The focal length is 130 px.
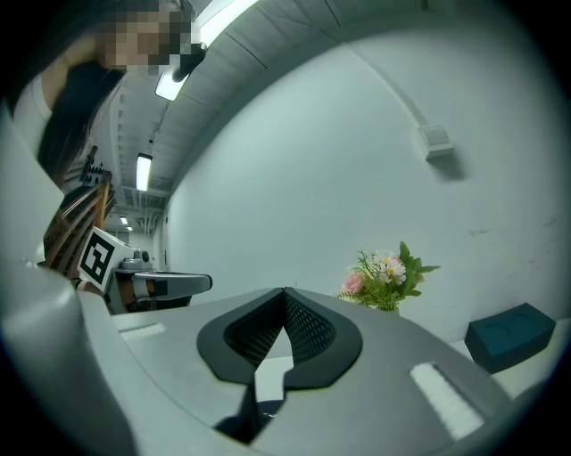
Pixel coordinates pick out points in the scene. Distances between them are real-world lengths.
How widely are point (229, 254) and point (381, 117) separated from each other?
36.18 inches

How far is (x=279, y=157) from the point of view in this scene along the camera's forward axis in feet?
1.836

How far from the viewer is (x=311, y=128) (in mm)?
470

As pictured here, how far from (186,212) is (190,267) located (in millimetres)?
627

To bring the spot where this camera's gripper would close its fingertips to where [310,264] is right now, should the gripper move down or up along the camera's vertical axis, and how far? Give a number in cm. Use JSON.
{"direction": "down", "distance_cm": 8.3}

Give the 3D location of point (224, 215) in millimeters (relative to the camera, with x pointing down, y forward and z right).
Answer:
(-48, 793, -389)

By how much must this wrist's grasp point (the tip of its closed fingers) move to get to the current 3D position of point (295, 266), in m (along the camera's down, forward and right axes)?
(0.103, 0.363, 0.039)

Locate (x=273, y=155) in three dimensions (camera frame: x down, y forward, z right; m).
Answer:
(-0.317, 0.583, -0.062)

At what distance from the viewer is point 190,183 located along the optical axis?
1364 mm

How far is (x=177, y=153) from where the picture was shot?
1.581m

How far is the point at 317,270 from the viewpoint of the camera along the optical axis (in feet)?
1.380

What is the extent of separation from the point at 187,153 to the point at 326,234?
2335mm

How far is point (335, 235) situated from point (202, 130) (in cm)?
194.0

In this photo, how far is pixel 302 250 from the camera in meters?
0.459

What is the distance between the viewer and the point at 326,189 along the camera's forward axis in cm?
42.5

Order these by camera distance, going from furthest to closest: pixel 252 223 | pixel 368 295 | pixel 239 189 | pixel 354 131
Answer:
pixel 239 189 → pixel 252 223 → pixel 354 131 → pixel 368 295

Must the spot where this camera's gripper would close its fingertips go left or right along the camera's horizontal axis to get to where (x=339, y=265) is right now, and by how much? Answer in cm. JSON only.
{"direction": "right", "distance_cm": 16.5}

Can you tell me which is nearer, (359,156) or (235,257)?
(359,156)

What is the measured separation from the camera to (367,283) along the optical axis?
0.607ft

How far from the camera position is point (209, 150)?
44.23 inches

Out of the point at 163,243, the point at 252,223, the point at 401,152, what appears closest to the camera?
the point at 401,152

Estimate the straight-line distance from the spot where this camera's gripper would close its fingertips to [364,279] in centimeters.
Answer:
15.9

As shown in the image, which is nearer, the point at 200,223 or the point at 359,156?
the point at 359,156

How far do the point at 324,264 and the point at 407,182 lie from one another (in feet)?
1.122

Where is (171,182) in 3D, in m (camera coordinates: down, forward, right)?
(-0.880, 2.270, -2.435)

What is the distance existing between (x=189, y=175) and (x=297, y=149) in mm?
1617

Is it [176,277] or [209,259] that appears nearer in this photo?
[176,277]
